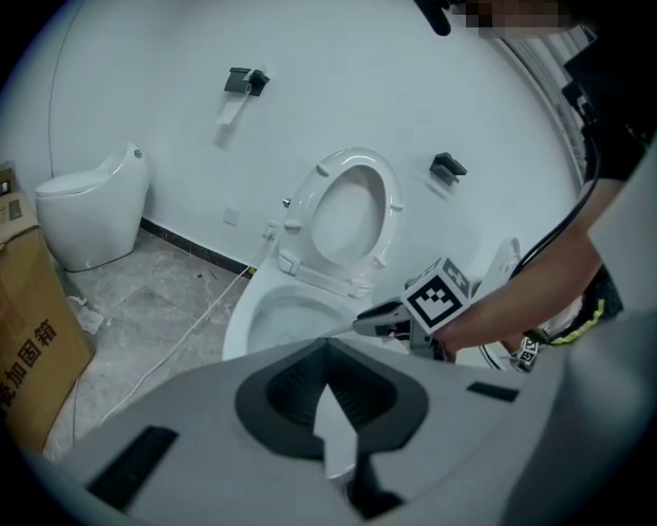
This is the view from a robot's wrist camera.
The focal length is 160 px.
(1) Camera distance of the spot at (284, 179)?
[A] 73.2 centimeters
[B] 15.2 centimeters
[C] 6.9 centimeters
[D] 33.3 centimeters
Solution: A
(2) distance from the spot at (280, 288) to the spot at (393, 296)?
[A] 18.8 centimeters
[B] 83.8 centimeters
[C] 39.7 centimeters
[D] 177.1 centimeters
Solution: B
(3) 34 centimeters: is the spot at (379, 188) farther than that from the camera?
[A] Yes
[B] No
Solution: A
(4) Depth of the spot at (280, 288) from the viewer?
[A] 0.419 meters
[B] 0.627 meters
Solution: A
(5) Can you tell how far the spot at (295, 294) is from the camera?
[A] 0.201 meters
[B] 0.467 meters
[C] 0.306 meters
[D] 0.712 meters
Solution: B
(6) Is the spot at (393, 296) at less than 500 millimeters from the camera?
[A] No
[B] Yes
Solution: A
